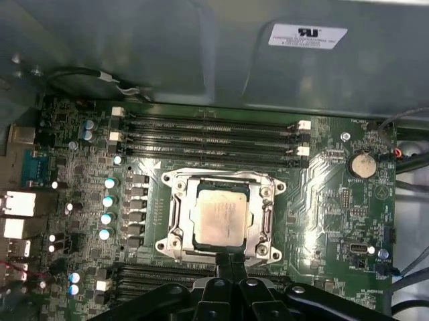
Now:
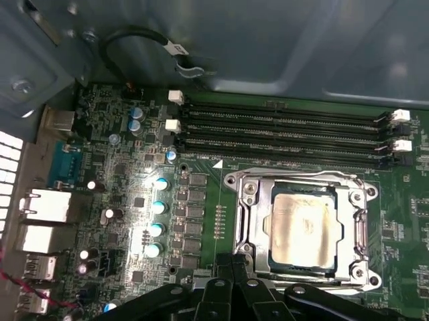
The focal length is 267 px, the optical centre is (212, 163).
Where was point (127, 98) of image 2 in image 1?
[82, 110]
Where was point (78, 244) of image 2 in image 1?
[49, 229]
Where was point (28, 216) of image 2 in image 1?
[5, 212]
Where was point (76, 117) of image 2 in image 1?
[38, 131]
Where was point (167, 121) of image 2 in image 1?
[111, 133]
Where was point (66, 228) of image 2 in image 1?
[37, 218]
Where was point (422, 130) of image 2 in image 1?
[329, 134]
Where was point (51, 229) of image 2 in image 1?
[23, 221]
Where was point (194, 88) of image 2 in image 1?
[137, 101]
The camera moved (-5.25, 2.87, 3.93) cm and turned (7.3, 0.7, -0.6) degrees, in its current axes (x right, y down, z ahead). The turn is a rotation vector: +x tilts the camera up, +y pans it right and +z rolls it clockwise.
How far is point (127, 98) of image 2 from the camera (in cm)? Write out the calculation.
Match in image 1: (82, 110)
Lens distortion: small
Without the rotation = (82, 110) rotated by (-7.3, -0.7, 0.6) degrees = (81, 143)
Shift in x = 81 - 127 = -46 px
Pixels from centre = 81 - 212 = -131 px
Depth = (focal length · move right - pixels from centre · move ahead) / shift = (267 · (-5.25) - (-131) · 3.93) / (-46) = (-1401.75 - (-514.83)) / (-46) = -886.92 / (-46) = 19.3 cm
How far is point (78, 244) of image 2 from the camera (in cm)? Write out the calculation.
Match in image 1: (49, 229)
Lens distortion: small
Without the rotation = (49, 229) rotated by (-7.3, -0.7, 0.6) degrees = (37, 265)
Shift in x = 37 - 78 = -41 px
Pixels from centre = 37 - 212 = -175 px
Depth = (focal length · move right - pixels from centre · move ahead) / shift = (267 · (-5.25) - (-175) · 3.93) / (-41) = (-1401.75 - (-687.75)) / (-41) = -714 / (-41) = 17.4 cm
